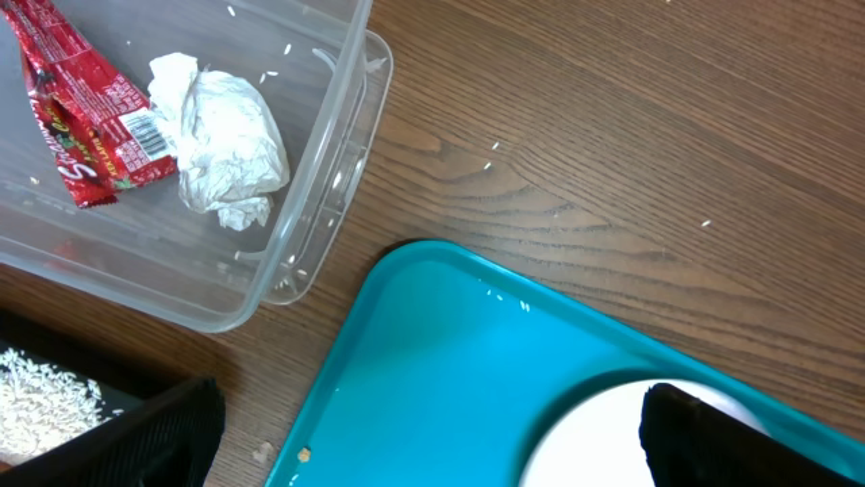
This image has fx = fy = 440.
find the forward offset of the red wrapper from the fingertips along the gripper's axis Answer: About 0.177 meters
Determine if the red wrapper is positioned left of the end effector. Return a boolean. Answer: True
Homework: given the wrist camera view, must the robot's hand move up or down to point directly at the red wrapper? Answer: Up
